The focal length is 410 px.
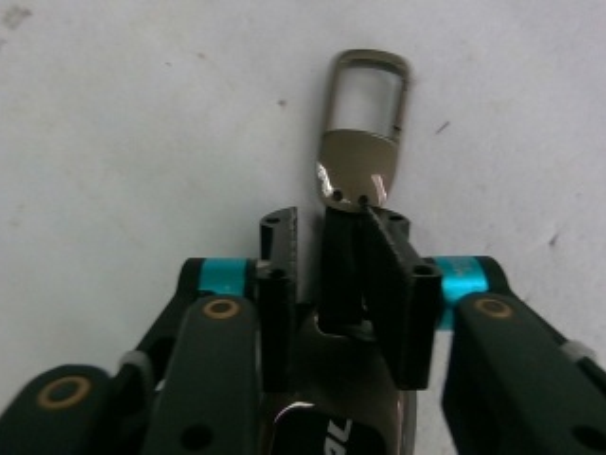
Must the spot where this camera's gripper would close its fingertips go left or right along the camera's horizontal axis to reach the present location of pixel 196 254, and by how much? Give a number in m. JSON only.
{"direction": "left", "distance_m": 0.034}

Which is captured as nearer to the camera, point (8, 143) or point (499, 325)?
point (499, 325)

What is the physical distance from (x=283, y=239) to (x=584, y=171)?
0.086 meters

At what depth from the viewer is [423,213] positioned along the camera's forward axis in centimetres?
11.2

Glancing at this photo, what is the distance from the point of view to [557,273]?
11.0 centimetres

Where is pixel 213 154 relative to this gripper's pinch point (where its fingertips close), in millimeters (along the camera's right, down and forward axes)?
(-30, -27, 1)

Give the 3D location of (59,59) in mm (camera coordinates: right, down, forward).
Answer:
(-70, -49, 116)

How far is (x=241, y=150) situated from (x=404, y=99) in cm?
4.6

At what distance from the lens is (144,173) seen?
4.48 inches

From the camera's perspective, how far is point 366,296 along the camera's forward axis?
0.283 ft

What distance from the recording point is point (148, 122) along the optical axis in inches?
4.50

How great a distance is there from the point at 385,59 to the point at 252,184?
4.8cm

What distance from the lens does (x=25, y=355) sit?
11.3 centimetres

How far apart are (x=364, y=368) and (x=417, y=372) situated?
0.012 meters

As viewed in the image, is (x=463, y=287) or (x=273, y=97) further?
(x=273, y=97)

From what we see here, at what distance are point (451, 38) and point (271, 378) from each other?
0.325ft

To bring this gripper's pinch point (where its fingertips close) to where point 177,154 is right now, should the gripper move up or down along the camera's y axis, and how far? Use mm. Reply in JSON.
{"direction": "up", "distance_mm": 27}

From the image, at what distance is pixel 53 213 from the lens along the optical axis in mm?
114

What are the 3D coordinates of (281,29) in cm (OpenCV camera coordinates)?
(-0.6, -5.5, 11.4)

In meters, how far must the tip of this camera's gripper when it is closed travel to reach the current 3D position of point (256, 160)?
0.030

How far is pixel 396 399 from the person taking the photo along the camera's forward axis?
8.1 cm

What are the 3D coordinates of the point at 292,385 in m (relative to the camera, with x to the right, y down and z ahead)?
(-0.002, 0.031, 0.082)

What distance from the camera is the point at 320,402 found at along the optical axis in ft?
0.264

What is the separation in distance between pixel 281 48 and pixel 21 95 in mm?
76
